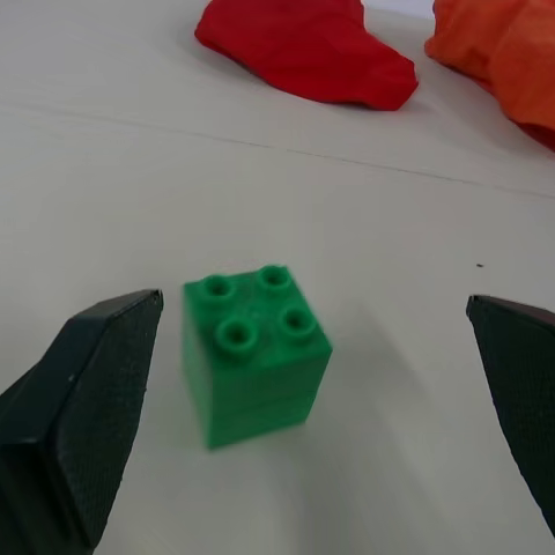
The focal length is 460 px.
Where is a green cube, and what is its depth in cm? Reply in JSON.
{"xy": [257, 349], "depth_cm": 10.7}
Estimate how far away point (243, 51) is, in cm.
32.7
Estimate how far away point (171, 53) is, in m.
0.319
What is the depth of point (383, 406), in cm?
13.4
